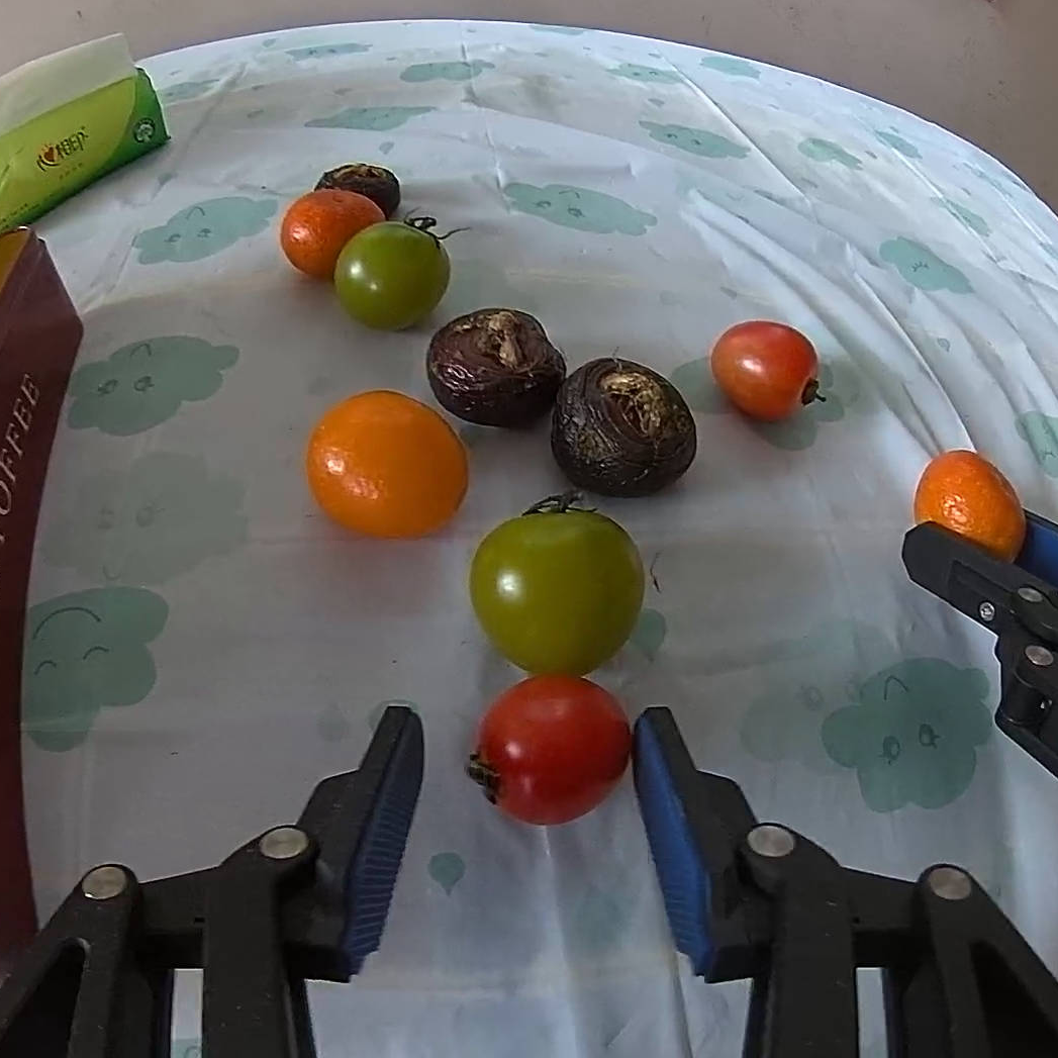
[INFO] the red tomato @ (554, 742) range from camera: 110 mm.
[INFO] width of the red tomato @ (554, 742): 28 mm.
